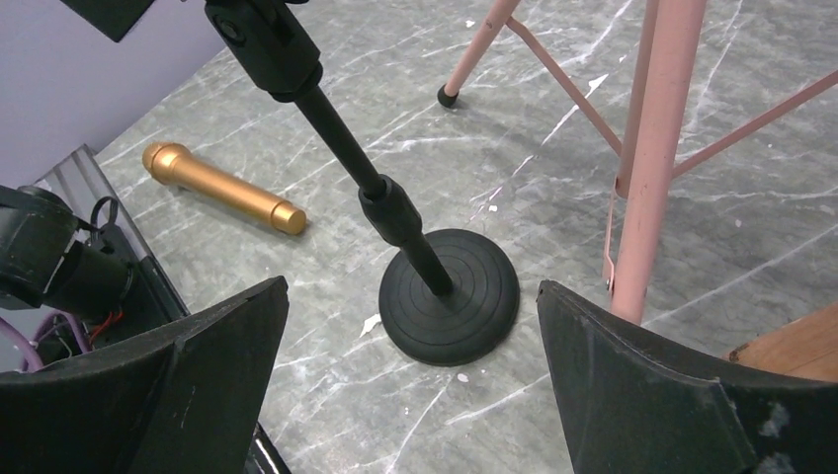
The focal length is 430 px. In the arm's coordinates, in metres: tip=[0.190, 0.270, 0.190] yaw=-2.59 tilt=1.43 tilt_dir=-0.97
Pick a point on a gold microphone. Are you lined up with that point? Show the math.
Gold microphone: at (176, 168)
Going straight down, the gripper lands at: (496, 393)
Error right in the picture ≈ -0.318 m
Error up in the picture ≈ 0.237 m
Picture right, in the arm's axes = (cos(yaw), sin(yaw)) = (cos(-2.59), sin(-2.59)) = (-0.852, -0.524)
Picture up, in the arm's axes = (-sin(yaw), cos(yaw)) = (0.524, -0.852)
Move = error right × picture right + error up × picture up = -0.318 × (-0.852, -0.524) + 0.237 × (0.524, -0.852) = (0.395, -0.035) m
New position = tip + move = (0.190, 0.270) + (0.395, -0.035) = (0.585, 0.235) m
Length of the move = √(0.395² + (-0.035)²) = 0.397 m
Lined up (within 0.02 m)? 0.397 ≥ 0.02, so no
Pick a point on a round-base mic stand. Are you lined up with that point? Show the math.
Round-base mic stand: at (449, 295)
Going straight down, the gripper lands at: (496, 393)
Error right in the picture ≈ -0.027 m
Error up in the picture ≈ 0.068 m
Picture right, in the arm's axes = (cos(yaw), sin(yaw)) = (cos(-2.59), sin(-2.59)) = (-0.852, -0.524)
Picture up, in the arm's axes = (-sin(yaw), cos(yaw)) = (0.524, -0.852)
Move = error right × picture right + error up × picture up = -0.027 × (-0.852, -0.524) + 0.068 × (0.524, -0.852) = (0.059, -0.044) m
New position = tip + move = (0.190, 0.270) + (0.059, -0.044) = (0.249, 0.226) m
Length of the move = √(0.059² + (-0.044)²) = 0.074 m
Lined up (within 0.02 m)? 0.074 ≥ 0.02, so no
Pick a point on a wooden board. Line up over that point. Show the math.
Wooden board: at (796, 351)
Going straight down, the gripper lands at: (496, 393)
Error right in the picture ≈ 0.178 m
Error up in the picture ≈ 0.011 m
Picture right, in the arm's axes = (cos(yaw), sin(yaw)) = (cos(-2.59), sin(-2.59)) = (-0.852, -0.524)
Picture up, in the arm's axes = (-sin(yaw), cos(yaw)) = (0.524, -0.852)
Move = error right × picture right + error up × picture up = 0.178 × (-0.852, -0.524) + 0.011 × (0.524, -0.852) = (-0.146, -0.103) m
New position = tip + move = (0.190, 0.270) + (-0.146, -0.103) = (0.044, 0.167) m
Length of the move = √((-0.146)² + (-0.103)²) = 0.179 m
Lined up to begin with (within 0.02 m)? 0.179 ≥ 0.02, so no
